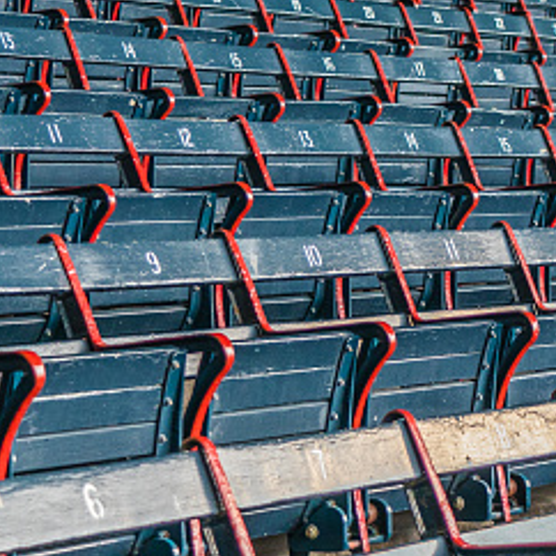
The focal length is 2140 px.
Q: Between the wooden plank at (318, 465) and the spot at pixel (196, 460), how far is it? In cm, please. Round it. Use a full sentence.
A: In the real scene, the spot at pixel (196, 460) and the wooden plank at (318, 465) are separated by 30 centimeters, point to point.
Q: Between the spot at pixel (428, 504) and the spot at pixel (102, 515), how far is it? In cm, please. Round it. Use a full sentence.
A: In the real scene, the spot at pixel (102, 515) and the spot at pixel (428, 504) are separated by 85 centimeters, point to point.
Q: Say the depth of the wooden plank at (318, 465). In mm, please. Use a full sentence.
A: The wooden plank at (318, 465) has a depth from the camera of 4211 millimeters.
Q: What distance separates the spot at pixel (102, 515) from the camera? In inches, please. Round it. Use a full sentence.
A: The camera is separated from the spot at pixel (102, 515) by 152 inches.
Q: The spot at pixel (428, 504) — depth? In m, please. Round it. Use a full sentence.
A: The spot at pixel (428, 504) sits 4.40 meters from the camera.
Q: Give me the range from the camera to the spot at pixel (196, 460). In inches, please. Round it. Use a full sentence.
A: Relative to the camera, the spot at pixel (196, 460) sits at a depth of 159 inches.
